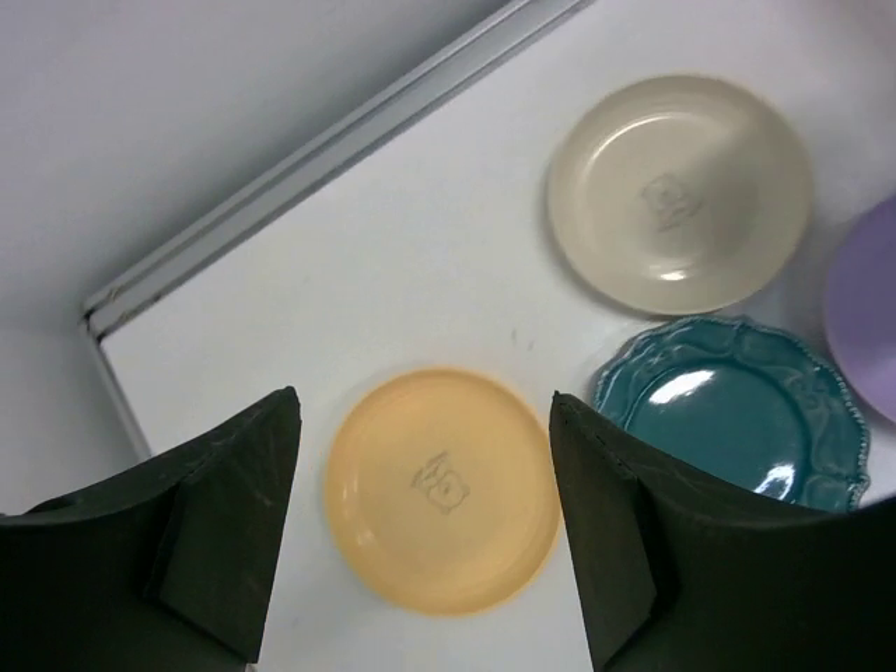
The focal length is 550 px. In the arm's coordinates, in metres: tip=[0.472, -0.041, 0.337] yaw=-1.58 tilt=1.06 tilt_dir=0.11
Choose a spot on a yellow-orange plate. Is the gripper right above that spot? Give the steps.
Yellow-orange plate: pixel (440, 493)
Going straight down, the gripper lands at: (523, 422)
Error right in the image ≈ -0.071 m
Error up in the image ≈ -0.059 m
Image right, in the arm's axes = (cos(yaw), sin(yaw)) = (cos(-1.58), sin(-1.58)) = (-0.009, -1.000)
Image up, in the arm's axes = (-sin(yaw), cos(yaw)) = (1.000, -0.009)
Move = error right × image right + error up × image up = -0.071 × (-0.009, -1.000) + (-0.059) × (1.000, -0.009) = (-0.058, 0.072) m
Goal = tip + move = (0.472, -0.041) + (-0.058, 0.072) = (0.414, 0.031) m
Distance to move = √((-0.058)² + 0.072²) = 0.092 m
Lined up (within 0.02 m)? 0.092 ≥ 0.02, so no
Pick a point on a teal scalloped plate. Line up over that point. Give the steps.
Teal scalloped plate: pixel (730, 395)
Going straight down, the gripper lands at: (523, 422)
Error right in the image ≈ 0.161 m
Error up in the image ≈ 0.018 m
Image right, in the arm's axes = (cos(yaw), sin(yaw)) = (cos(-1.58), sin(-1.58)) = (-0.009, -1.000)
Image up, in the arm's axes = (-sin(yaw), cos(yaw)) = (1.000, -0.009)
Move = error right × image right + error up × image up = 0.161 × (-0.009, -1.000) + 0.018 × (1.000, -0.009) = (0.017, -0.161) m
Goal = tip + move = (0.472, -0.041) + (0.017, -0.161) = (0.489, -0.202) m
Distance to move = √(0.017² + (-0.161)²) = 0.162 m
Already lined up (within 0.02 m)? 0.162 ≥ 0.02, so no
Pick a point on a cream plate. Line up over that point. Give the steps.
Cream plate: pixel (679, 182)
Going straight down, the gripper lands at: (523, 422)
Error right in the image ≈ 0.135 m
Error up in the image ≈ 0.193 m
Image right, in the arm's axes = (cos(yaw), sin(yaw)) = (cos(-1.58), sin(-1.58)) = (-0.009, -1.000)
Image up, in the arm's axes = (-sin(yaw), cos(yaw)) = (1.000, -0.009)
Move = error right × image right + error up × image up = 0.135 × (-0.009, -1.000) + 0.193 × (1.000, -0.009) = (0.192, -0.137) m
Goal = tip + move = (0.472, -0.041) + (0.192, -0.137) = (0.664, -0.178) m
Distance to move = √(0.192² + (-0.137)²) = 0.236 m
Already lined up (within 0.02 m)? 0.236 ≥ 0.02, so no
